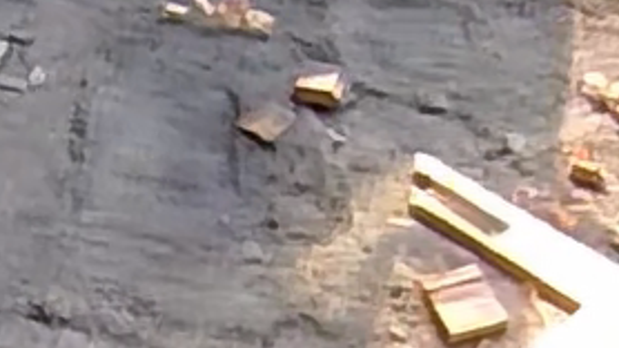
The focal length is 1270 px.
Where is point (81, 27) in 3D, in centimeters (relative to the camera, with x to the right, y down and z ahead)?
(-20.5, -13.1, 114.2)

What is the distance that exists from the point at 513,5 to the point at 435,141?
24.8 cm

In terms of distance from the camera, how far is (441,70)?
3.830ft

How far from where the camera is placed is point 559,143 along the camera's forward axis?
1.091m

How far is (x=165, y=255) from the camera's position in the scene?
944 mm

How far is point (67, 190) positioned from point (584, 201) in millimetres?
413

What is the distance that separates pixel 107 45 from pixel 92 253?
255 millimetres

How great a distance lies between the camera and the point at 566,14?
125.5 centimetres

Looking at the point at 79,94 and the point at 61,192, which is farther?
the point at 79,94

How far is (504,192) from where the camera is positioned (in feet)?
3.358

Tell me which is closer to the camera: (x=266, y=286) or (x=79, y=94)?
(x=266, y=286)

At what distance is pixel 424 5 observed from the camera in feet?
4.092

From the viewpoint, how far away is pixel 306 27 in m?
1.172

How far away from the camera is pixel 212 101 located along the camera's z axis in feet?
3.554

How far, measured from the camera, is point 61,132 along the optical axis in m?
1.033

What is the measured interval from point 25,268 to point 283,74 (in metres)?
0.308

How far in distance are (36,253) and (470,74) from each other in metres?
0.445

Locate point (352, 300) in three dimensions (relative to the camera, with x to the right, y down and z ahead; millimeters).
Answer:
(31, 91, 924)

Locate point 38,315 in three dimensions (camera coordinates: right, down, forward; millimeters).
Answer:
(-191, 100, 887)

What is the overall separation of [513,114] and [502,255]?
0.194m
